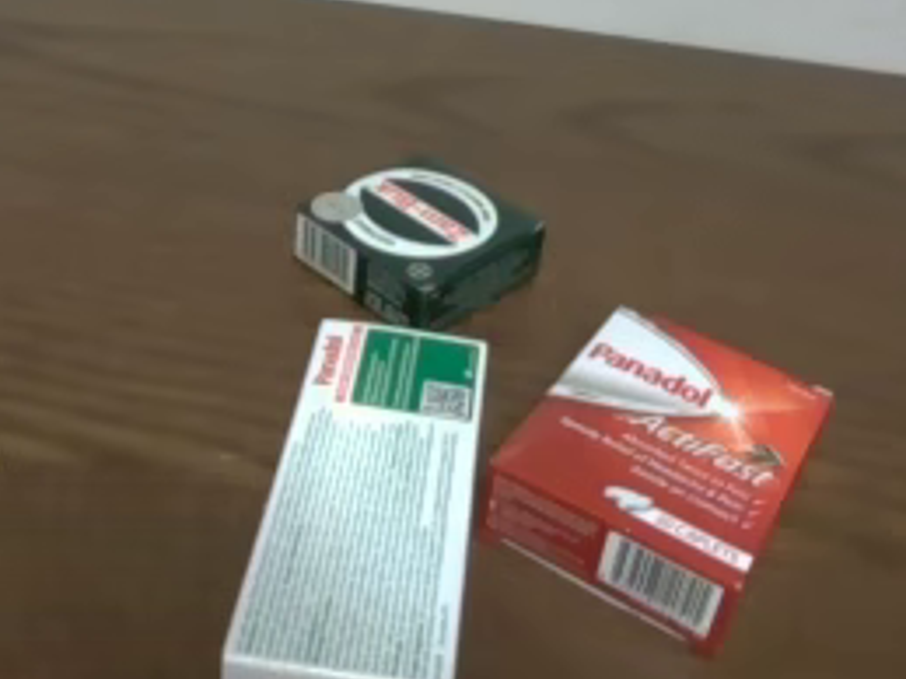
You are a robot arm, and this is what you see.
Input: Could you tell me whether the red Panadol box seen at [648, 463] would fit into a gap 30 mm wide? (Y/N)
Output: N
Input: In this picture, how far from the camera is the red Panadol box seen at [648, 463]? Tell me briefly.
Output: It's about 301 mm away.
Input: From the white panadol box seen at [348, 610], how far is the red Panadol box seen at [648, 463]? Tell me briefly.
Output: Somewhere around 90 mm.
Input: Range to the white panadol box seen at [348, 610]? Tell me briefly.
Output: 257 mm, roughly.
